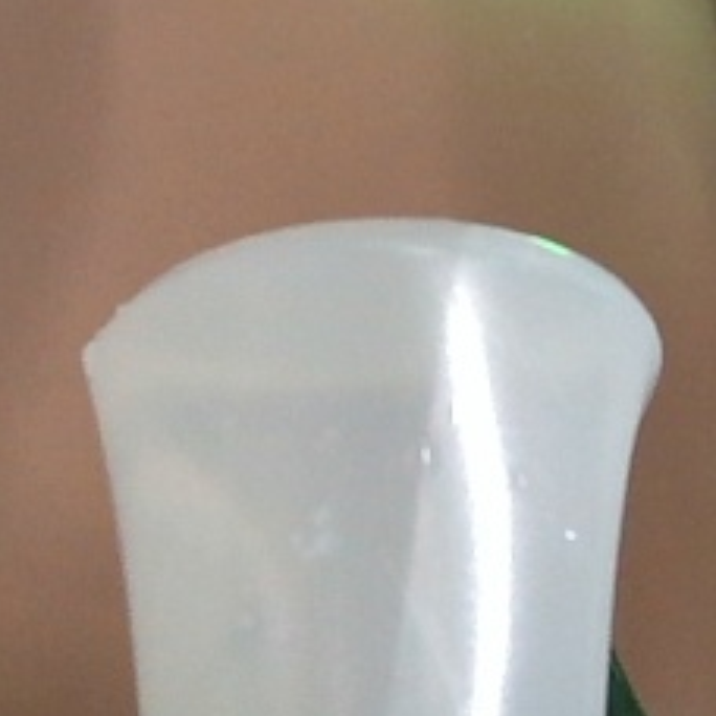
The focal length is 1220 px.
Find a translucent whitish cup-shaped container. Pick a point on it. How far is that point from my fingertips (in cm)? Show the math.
Where the fingertips would meet: at (417, 670), depth ≈ 16.4 cm
Translucent whitish cup-shaped container: at (368, 425), depth ≈ 11.8 cm
Forward = object depth − fingertip depth = 11.8 − 16.4 = -4.6 cm
Right of the fingertips ≈ -0.2 cm
Down from the fingertips ≈ -4.1 cm
Total distance = √(forward² + right² + down²) = √((-4.6)² + (-0.2)² + (-4.1)²) = 6.2 cm
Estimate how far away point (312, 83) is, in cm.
35.0
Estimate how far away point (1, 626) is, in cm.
25.0
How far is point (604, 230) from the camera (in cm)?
47.4
